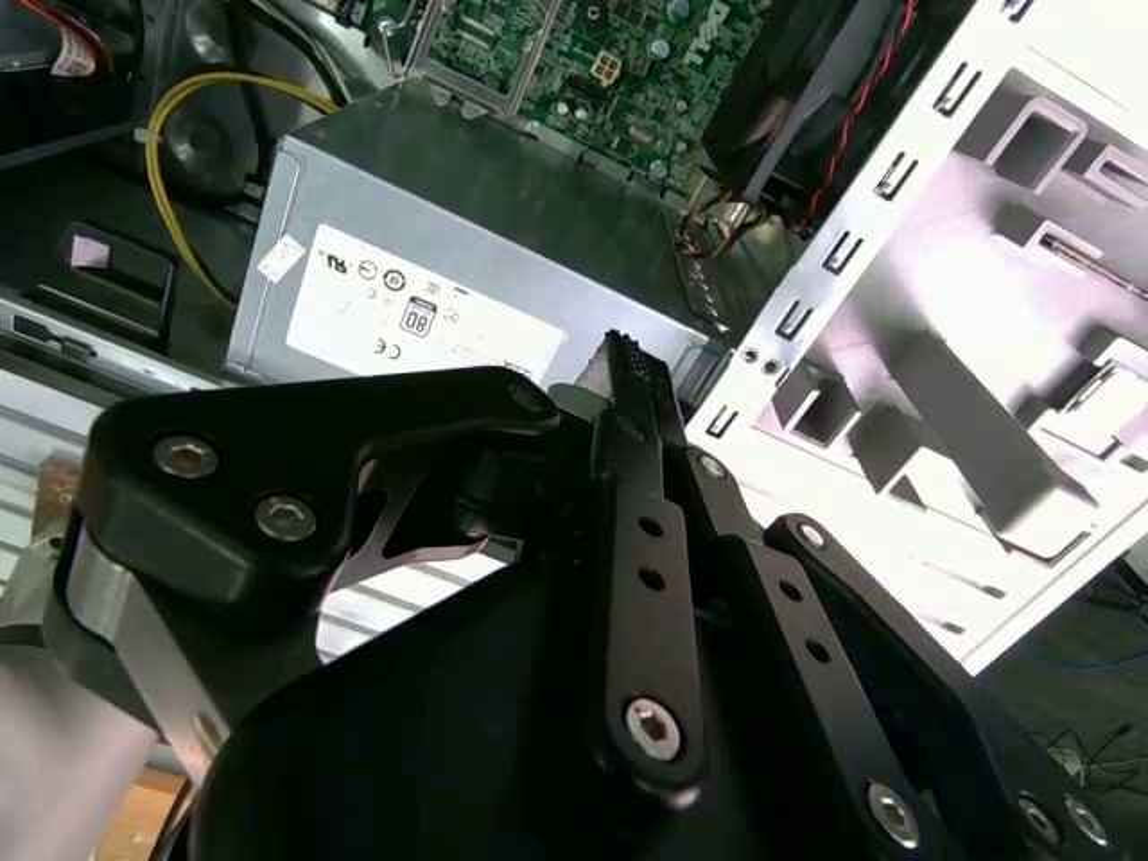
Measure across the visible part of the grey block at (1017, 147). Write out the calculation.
Real size ≈ 3.7 cm
Endpoints: (1000, 175), (1049, 100)
Size in the image = √((1049 − 1000)² + (175 − 100)²) = 90 px
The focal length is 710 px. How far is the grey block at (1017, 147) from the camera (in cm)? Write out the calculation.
Distance = focal length × real size / size in the image = 710 × 3.7 / 90 = 29.2 cm
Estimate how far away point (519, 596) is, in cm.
8.6
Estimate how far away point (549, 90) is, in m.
0.309
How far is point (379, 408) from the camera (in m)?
0.099
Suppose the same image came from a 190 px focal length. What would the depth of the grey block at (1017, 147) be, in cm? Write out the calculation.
Distance = focal length × real size / size in the image = 190 × 3.7 / 90 = 7.8 cm
